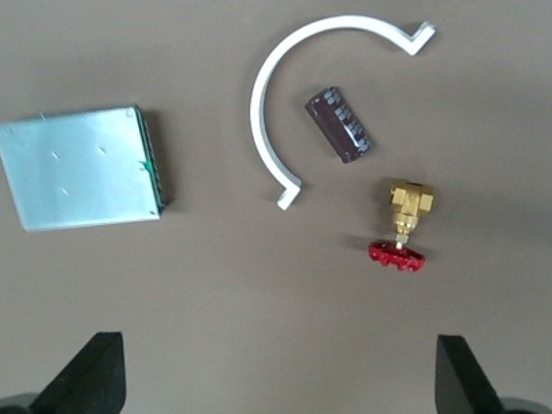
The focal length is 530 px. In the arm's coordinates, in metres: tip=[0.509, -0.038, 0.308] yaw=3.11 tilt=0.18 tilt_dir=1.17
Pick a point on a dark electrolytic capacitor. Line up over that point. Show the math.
Dark electrolytic capacitor: at (328, 108)
Going straight down, the gripper lands at: (325, 140)
Error right in the picture ≈ 0.004 m
Error up in the picture ≈ 0.032 m
Picture right, in the arm's axes = (cos(yaw), sin(yaw)) = (cos(3.11), sin(3.11)) = (-1.000, 0.032)
Picture up, in the arm's axes = (-sin(yaw), cos(yaw)) = (-0.032, -1.000)
Move = error right × picture right + error up × picture up = 0.004 × (-1.000, 0.032) + 0.032 × (-0.032, -1.000) = (-0.005, -0.032) m
Goal = tip + move = (0.509, -0.038) + (-0.005, -0.032) = (0.504, -0.070) m
Length of the move = √((-0.005)² + (-0.032)²) = 0.032 m
Lined up before moving (within 0.02 m)? 0.032 ≥ 0.02, so no
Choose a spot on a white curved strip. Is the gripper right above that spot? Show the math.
White curved strip: at (410, 44)
Going straight down, the gripper lands at: (325, 140)
Error right in the picture ≈ 0.070 m
Error up in the picture ≈ 0.083 m
Picture right, in the arm's axes = (cos(yaw), sin(yaw)) = (cos(3.11), sin(3.11)) = (-1.000, 0.032)
Picture up, in the arm's axes = (-sin(yaw), cos(yaw)) = (-0.032, -1.000)
Move = error right × picture right + error up × picture up = 0.070 × (-1.000, 0.032) + 0.083 × (-0.032, -1.000) = (-0.073, -0.081) m
Goal = tip + move = (0.509, -0.038) + (-0.073, -0.081) = (0.436, -0.119) m
Length of the move = √((-0.073)² + (-0.081)²) = 0.109 m
Lined up (within 0.02 m)? 0.109 ≥ 0.02, so no
